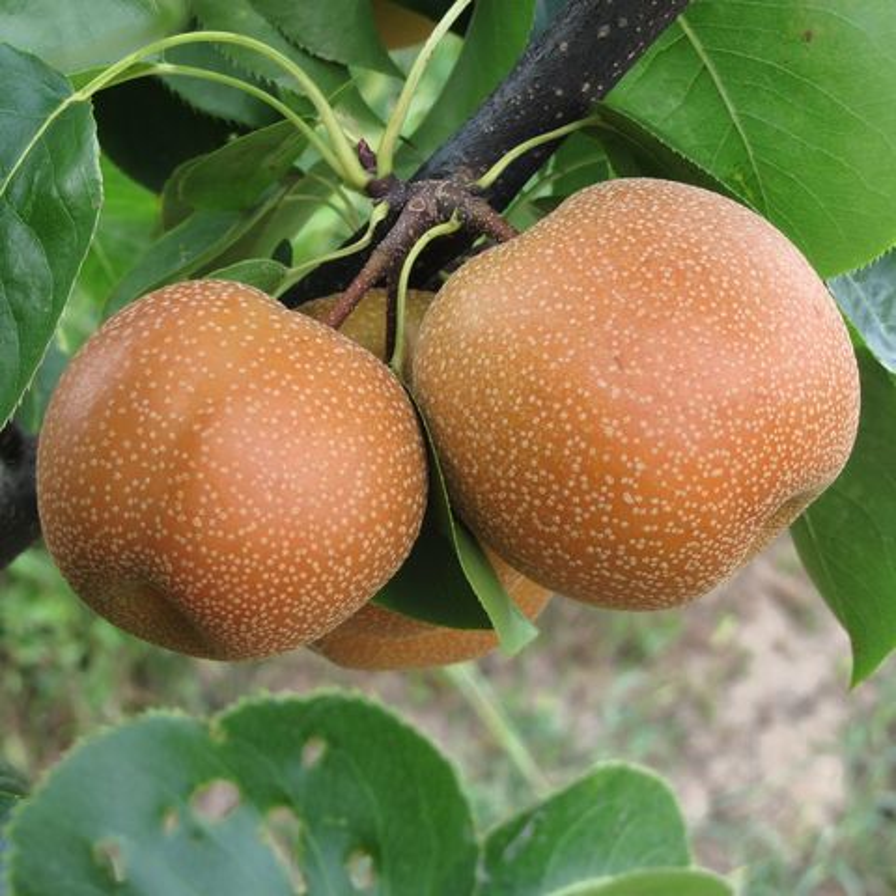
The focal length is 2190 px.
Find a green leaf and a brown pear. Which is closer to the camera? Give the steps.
Green leaf: pixel (454, 574), depth: about 46.4 cm
Brown pear: pixel (637, 392), depth: about 42.1 cm
Comparison: 42.1 < 46.4
Closer to the camera: brown pear
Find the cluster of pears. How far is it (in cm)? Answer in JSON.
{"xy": [525, 409], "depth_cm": 42.9}
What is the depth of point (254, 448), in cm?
41.8
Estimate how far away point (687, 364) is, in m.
0.422
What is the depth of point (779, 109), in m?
0.491
